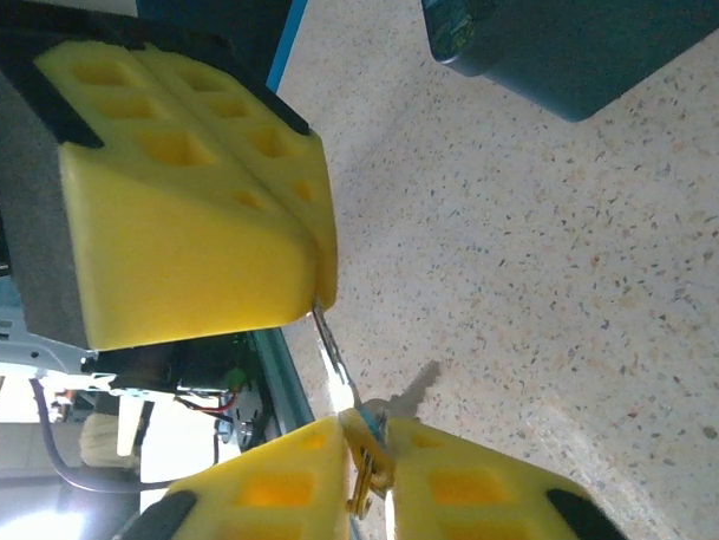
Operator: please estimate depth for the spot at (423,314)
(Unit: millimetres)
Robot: 263
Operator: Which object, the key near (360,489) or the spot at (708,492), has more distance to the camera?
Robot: spot at (708,492)
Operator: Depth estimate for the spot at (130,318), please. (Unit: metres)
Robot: 0.072
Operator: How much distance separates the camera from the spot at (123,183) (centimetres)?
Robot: 6.3
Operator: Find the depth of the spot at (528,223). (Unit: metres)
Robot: 0.210
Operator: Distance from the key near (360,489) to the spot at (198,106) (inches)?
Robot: 2.9
